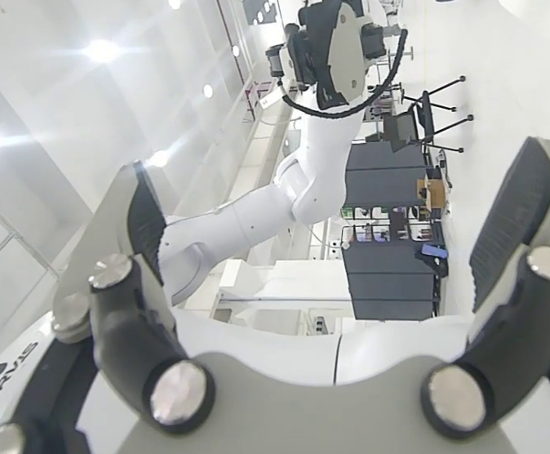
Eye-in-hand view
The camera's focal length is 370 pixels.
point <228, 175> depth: 716 cm
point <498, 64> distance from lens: 216 cm
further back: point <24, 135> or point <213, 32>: Point <213, 32>
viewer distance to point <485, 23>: 226 cm
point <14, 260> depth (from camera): 484 cm
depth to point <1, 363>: 46 cm
